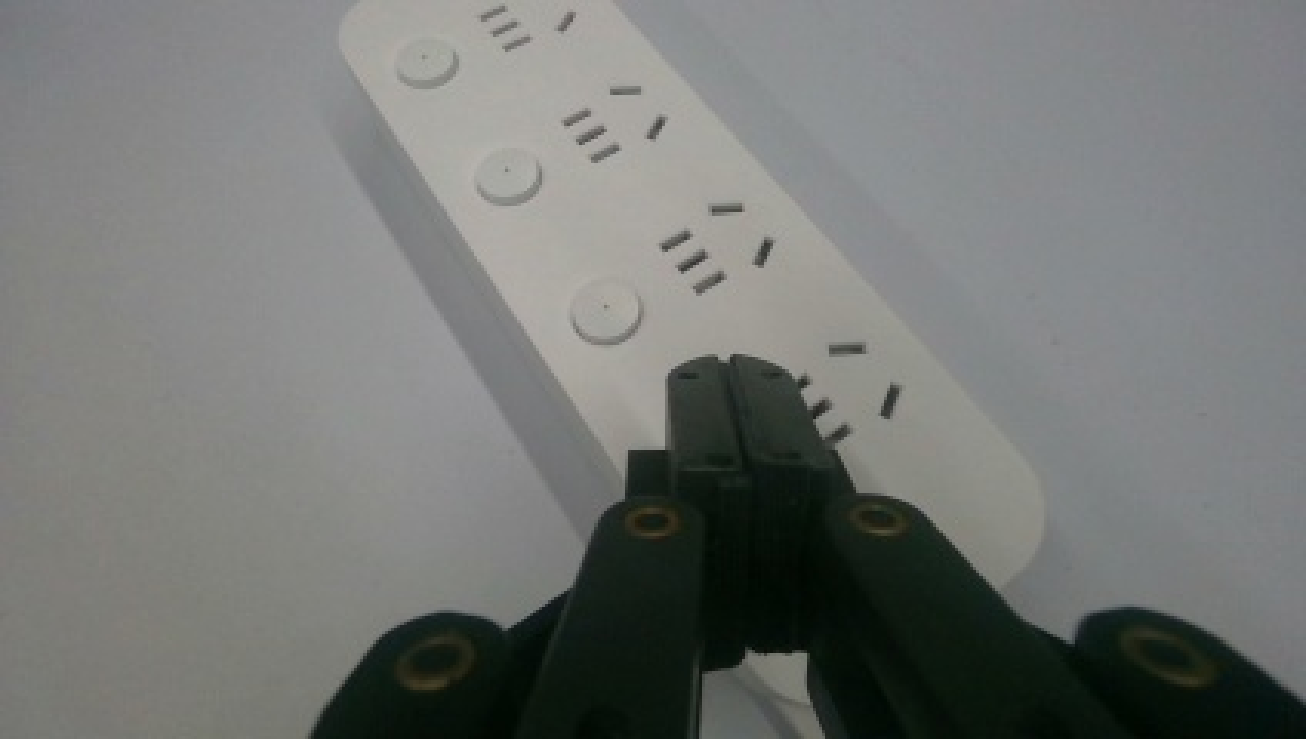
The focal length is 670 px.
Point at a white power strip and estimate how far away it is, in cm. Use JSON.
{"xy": [654, 263], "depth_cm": 14.6}
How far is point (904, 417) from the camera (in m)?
0.132
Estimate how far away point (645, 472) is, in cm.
8.6
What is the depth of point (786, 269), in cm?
14.5
